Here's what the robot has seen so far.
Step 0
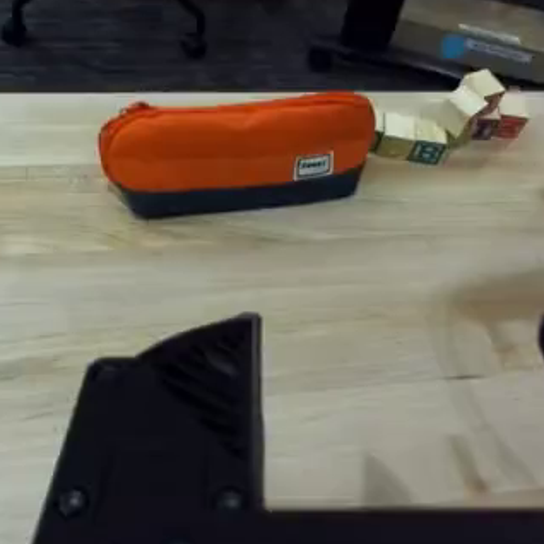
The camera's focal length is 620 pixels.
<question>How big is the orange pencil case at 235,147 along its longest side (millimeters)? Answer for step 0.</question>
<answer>231 millimetres</answer>
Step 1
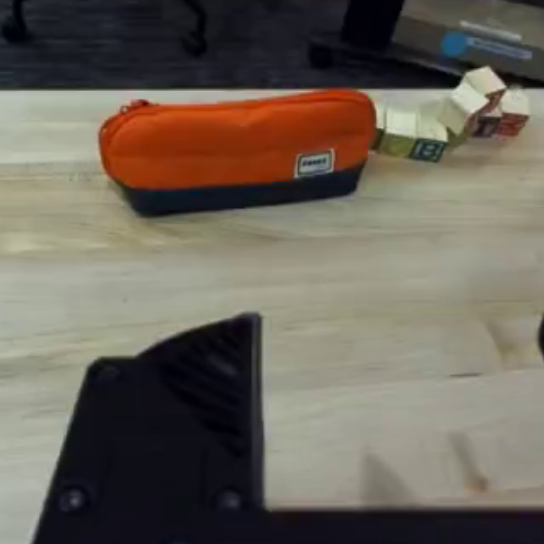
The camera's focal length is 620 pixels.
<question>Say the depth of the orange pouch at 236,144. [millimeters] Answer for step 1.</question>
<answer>494 millimetres</answer>
